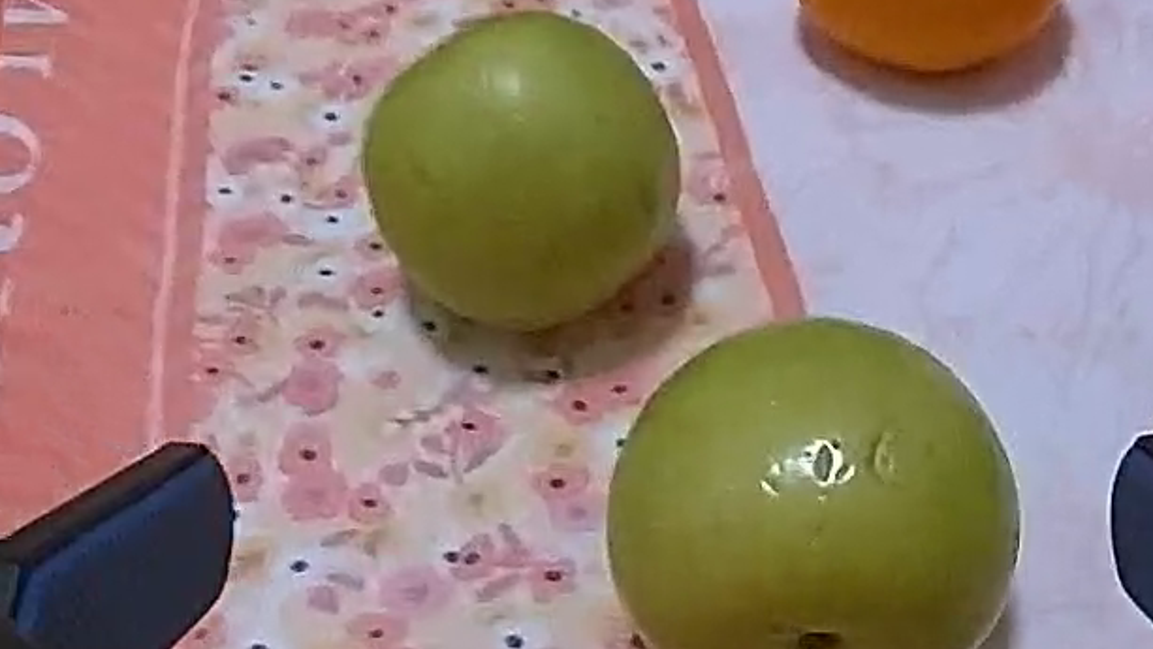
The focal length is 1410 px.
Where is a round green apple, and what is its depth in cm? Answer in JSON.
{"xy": [815, 501], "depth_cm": 16.3}
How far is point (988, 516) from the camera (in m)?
0.171
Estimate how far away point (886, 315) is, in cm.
24.0
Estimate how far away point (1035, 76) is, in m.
0.282
